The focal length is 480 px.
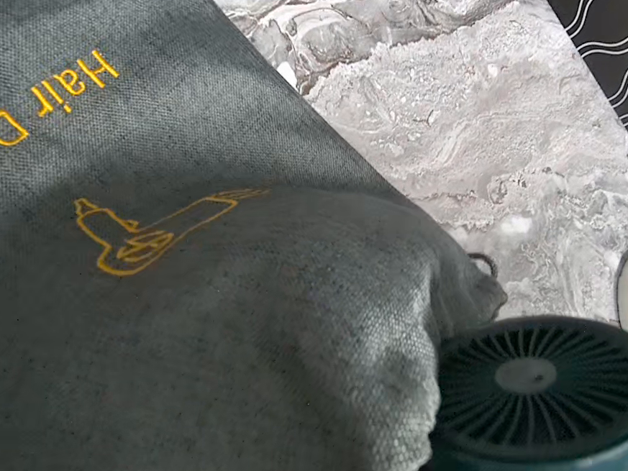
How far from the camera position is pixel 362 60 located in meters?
0.287

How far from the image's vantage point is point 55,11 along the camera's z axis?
0.682ft

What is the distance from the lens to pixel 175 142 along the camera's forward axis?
208 millimetres

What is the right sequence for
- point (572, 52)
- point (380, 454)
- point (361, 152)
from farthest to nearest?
point (572, 52), point (361, 152), point (380, 454)

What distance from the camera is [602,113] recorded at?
403 mm

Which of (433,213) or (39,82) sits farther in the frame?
(433,213)

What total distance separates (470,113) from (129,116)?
0.217m

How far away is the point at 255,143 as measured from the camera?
0.224 meters

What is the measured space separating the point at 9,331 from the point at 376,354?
129mm

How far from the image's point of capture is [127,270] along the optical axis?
16.9 centimetres

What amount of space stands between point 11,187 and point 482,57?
0.297 m

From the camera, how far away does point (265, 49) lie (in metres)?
0.258

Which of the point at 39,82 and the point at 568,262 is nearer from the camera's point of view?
the point at 39,82

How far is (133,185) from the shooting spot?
0.195 meters

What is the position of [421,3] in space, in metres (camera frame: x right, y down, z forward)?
(0.075, -0.150, 0.326)

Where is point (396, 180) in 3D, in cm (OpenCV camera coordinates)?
(4.9, -3.0, 27.4)

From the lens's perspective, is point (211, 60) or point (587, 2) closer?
point (211, 60)

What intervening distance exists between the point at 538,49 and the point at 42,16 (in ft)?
1.142

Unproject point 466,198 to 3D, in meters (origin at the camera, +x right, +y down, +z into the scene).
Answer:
(0.098, -0.022, 0.297)

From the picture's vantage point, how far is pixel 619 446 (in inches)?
3.23

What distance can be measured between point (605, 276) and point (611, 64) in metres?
0.233

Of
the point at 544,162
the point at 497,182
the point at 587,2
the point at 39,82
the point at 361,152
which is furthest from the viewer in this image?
the point at 587,2

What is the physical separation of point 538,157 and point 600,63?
201mm
